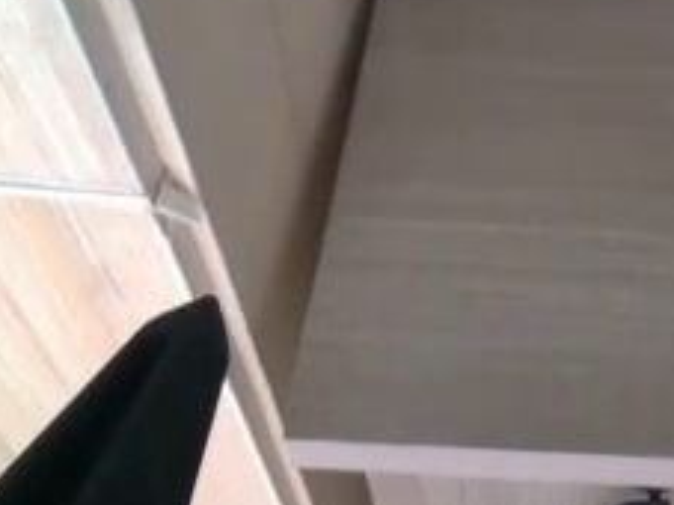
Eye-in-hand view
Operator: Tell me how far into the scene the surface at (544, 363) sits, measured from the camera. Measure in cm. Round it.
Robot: approximately 46 centimetres
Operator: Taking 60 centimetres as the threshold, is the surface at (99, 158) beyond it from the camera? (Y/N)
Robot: N
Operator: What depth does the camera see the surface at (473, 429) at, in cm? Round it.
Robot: approximately 44 centimetres
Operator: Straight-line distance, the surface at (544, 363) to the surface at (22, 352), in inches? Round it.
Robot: approximately 10 inches
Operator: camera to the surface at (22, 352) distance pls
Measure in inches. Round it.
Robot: approximately 20 inches
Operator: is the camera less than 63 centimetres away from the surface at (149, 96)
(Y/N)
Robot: Y
